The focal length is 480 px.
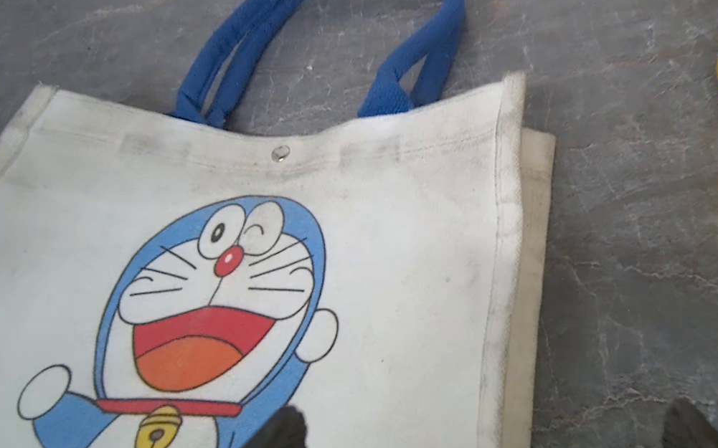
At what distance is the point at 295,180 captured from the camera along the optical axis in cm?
29.6

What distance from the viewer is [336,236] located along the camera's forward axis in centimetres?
26.3

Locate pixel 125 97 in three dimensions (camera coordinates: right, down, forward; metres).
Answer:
(-0.177, -0.096, 0.430)

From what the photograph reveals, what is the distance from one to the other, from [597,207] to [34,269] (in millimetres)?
314

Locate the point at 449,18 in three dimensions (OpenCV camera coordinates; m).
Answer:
(0.060, -0.126, 0.303)

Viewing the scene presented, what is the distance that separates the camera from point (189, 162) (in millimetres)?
334

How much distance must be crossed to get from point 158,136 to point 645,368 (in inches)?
12.20

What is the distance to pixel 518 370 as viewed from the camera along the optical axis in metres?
0.21

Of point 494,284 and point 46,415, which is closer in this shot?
point 494,284

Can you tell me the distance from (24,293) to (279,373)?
0.548 feet

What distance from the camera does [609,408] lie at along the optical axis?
0.630ft

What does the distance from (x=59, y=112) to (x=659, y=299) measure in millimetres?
377

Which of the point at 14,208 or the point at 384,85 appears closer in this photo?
the point at 384,85

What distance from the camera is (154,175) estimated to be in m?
0.34

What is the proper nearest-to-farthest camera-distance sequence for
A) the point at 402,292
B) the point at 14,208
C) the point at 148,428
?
the point at 402,292 → the point at 148,428 → the point at 14,208

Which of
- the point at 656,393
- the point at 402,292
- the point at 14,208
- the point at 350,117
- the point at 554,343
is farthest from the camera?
the point at 14,208

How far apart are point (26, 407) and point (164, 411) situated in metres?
0.07

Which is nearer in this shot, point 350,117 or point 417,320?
point 417,320

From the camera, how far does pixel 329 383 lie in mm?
232

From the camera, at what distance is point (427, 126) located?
264 millimetres

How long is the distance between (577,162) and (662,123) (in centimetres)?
5.2

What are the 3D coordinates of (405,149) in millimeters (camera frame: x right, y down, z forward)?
(27, -39, 267)

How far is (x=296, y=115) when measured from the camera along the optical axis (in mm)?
343
